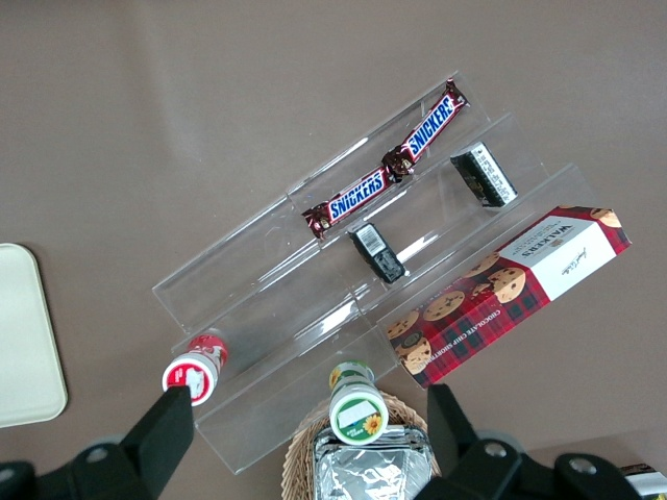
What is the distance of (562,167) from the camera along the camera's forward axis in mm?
594

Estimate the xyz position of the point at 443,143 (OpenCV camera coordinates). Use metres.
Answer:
(0.144, -0.145, 0.576)

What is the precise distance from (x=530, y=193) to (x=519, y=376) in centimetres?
29.4

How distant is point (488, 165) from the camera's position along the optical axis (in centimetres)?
45.2

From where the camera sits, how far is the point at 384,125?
1.883ft

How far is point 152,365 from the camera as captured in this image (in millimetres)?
597

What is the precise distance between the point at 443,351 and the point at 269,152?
0.354 metres

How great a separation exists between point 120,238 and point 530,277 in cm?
51.7

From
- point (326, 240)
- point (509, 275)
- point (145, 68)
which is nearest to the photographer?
point (509, 275)

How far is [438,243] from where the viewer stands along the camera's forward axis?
59.6cm

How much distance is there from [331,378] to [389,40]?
1.468 feet

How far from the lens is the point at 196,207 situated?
1.885ft

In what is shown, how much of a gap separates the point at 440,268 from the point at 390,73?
278mm

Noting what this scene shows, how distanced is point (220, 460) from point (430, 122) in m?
0.565

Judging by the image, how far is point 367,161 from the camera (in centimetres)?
57.7

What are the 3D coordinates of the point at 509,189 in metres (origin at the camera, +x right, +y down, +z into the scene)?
(0.186, -0.064, 0.456)

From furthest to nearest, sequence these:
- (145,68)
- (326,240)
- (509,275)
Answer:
(145,68), (326,240), (509,275)

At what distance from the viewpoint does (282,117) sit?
57.0cm

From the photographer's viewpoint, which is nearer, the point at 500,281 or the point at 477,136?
the point at 500,281

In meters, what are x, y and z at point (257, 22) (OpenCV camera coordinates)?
(-0.109, -0.300, 0.555)

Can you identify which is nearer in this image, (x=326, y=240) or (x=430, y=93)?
(x=326, y=240)

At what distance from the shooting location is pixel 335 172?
576 mm

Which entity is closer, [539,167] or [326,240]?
[326,240]
